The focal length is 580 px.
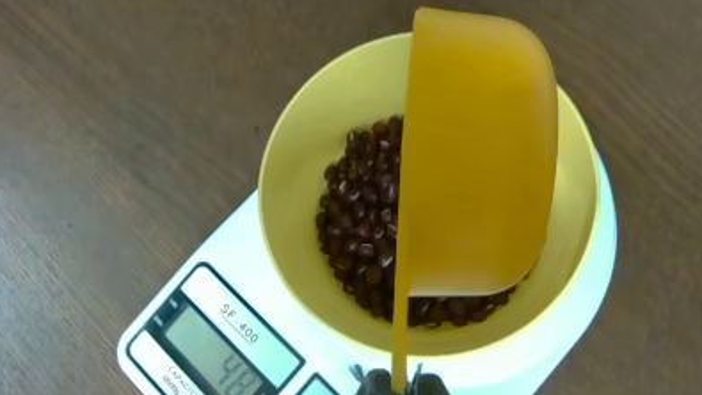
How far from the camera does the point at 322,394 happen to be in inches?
9.77

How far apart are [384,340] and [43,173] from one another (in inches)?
8.87

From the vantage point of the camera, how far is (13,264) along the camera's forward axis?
0.314 metres

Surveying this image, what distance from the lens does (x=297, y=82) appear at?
0.317 meters

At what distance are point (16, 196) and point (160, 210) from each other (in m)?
0.081

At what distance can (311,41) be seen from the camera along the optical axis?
32.3cm

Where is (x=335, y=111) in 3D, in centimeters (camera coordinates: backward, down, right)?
(-23.4, -3.5, -0.6)

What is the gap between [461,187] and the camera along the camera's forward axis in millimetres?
101

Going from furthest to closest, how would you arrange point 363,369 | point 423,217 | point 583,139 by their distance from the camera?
point 363,369, point 583,139, point 423,217

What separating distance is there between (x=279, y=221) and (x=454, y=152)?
126mm

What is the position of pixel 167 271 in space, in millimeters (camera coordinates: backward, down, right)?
(-299, 37, -90)

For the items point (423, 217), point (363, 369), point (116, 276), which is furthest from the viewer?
point (116, 276)

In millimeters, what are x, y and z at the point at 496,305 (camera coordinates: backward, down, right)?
(-224, 42, 58)

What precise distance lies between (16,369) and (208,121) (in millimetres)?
152

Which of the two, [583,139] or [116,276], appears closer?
[583,139]

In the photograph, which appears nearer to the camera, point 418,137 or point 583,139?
point 418,137

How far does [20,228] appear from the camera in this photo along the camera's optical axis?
0.319m

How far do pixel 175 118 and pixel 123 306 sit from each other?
0.101 meters

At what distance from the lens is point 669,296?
256 mm

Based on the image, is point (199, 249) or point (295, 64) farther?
point (295, 64)

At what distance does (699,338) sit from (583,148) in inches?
4.94

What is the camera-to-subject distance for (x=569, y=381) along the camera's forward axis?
25.3cm

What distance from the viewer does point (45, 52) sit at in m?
0.348
